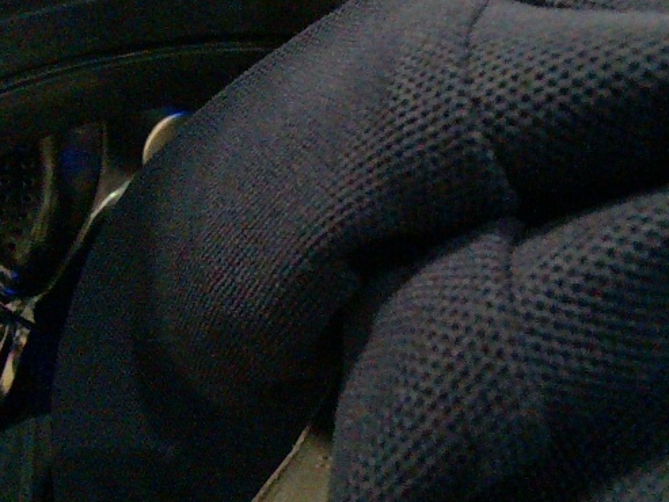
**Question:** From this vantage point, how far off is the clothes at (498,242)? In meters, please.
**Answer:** roughly 0.056 meters

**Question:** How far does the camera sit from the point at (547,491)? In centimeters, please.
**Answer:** roughly 6.1 centimeters

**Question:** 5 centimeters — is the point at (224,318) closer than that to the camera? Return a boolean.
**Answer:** false

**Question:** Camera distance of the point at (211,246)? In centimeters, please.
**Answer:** roughly 7.4 centimeters

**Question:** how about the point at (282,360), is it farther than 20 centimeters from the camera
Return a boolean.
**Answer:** false

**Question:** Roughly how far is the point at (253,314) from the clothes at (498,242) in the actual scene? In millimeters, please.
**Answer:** roughly 31 millimeters

